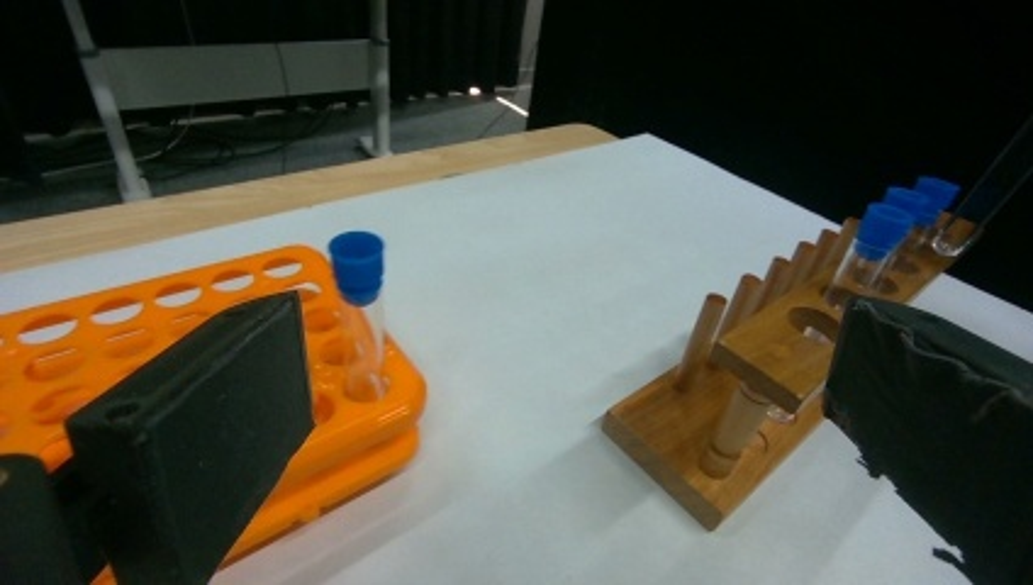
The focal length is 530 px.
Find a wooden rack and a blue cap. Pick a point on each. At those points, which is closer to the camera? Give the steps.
Wooden rack: pixel (758, 420), depth ≈ 20.8 cm
Blue cap: pixel (356, 247), depth ≈ 16.0 cm
Compare the depths: 16.0 < 20.8
Closer to the camera: blue cap
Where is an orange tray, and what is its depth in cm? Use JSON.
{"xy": [81, 340], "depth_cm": 20.2}
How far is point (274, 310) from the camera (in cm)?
7.7
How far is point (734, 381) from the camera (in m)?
0.28
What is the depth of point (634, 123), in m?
1.39
